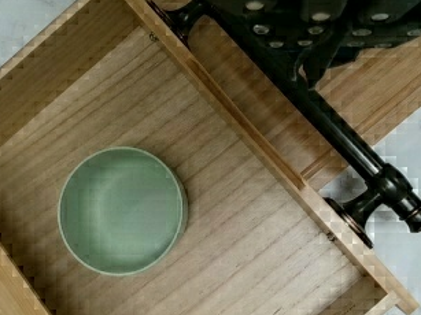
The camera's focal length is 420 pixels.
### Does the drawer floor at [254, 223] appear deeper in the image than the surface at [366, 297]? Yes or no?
Yes.

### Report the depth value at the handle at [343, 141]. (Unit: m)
I'd say 0.345m.

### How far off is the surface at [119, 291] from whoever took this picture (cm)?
41.3cm, roughly.

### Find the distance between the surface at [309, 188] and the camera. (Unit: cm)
I'd say 31.7cm.

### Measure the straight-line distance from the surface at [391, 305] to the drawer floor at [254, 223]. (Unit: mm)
They're about 141mm apart.

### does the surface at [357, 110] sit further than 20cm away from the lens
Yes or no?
Yes.

